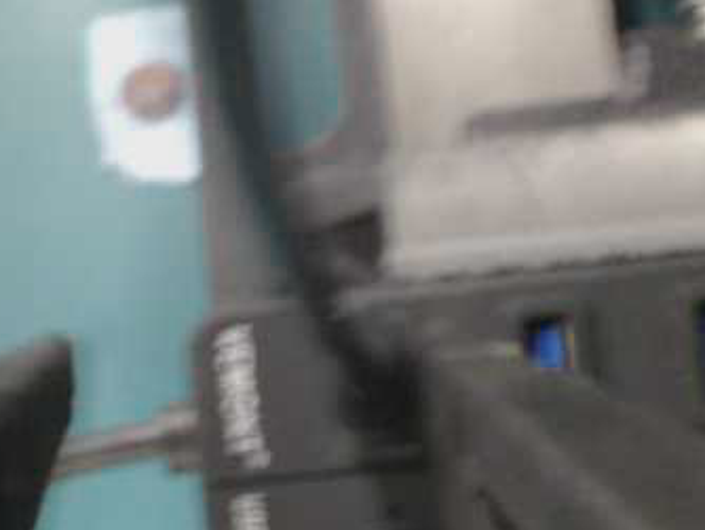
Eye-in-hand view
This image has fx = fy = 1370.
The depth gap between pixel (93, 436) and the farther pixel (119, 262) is 5.2cm.
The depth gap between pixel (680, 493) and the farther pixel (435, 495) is 6.7cm.
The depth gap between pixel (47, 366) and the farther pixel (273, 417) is 2.2cm.
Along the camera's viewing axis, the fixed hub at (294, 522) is 16.5cm out.
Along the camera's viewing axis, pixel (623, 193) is 17.2cm out.
